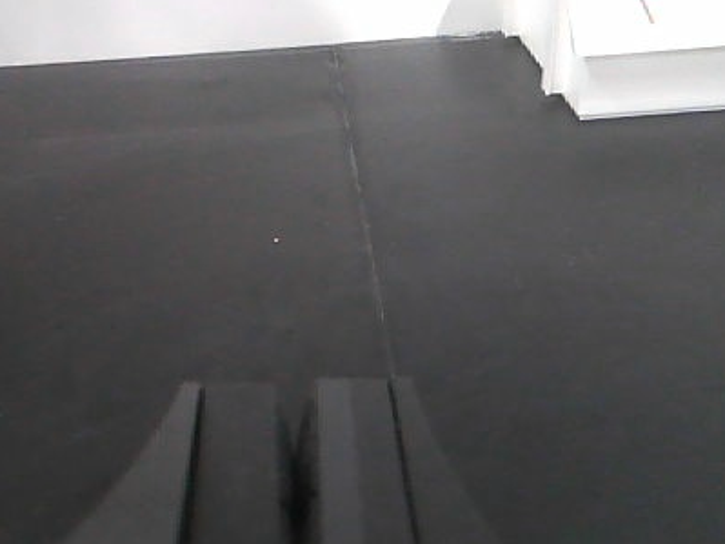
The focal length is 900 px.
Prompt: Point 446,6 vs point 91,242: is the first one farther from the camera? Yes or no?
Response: Yes

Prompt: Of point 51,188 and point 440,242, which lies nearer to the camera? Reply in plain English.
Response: Of point 51,188 and point 440,242, the shallower in depth is point 440,242.

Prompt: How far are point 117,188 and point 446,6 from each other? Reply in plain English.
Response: The vector from point 117,188 to point 446,6 has a length of 36.2 cm.

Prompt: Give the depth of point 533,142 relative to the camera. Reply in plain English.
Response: The depth of point 533,142 is 58.2 cm.

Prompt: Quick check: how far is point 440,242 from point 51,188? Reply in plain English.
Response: The straight-line distance between point 440,242 and point 51,188 is 25.2 cm.

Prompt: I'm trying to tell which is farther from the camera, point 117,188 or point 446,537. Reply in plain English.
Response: Depth comparison of point 117,188 and point 446,537: the farther is point 117,188.

